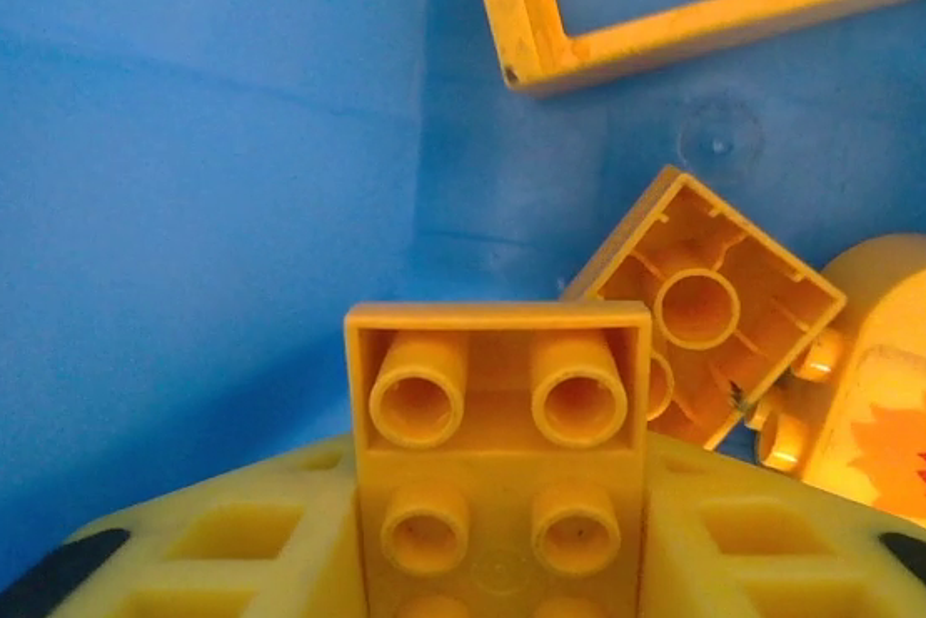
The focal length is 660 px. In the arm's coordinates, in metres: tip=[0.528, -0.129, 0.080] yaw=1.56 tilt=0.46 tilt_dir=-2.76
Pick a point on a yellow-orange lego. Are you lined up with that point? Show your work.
Yellow-orange lego: at (501, 430)
Going straight down, the gripper lands at: (501, 468)
Gap right in the picture ≈ 0.004 m
Gap up in the picture ≈ 0.013 m
Picture right, in the arm's axes = (cos(yaw), sin(yaw)) = (cos(1.56), sin(1.56)) = (0.011, 1.000)
Picture up, in the arm's axes = (-sin(yaw), cos(yaw)) = (-1.000, 0.011)
Move = gap right * picture right + gap up * picture up = 0.004 * (0.011, 1.000) + 0.013 * (-1.000, 0.011) = (-0.013, 0.004) m
Goal = tip + move = (0.528, -0.129) + (-0.013, 0.004) = (0.515, -0.125) m
Distance to move = sqrt((-0.013)^2 + 0.004^2) = 0.014 m
Lined up (within 0.02 m)? 0.014 < 0.02, so yes
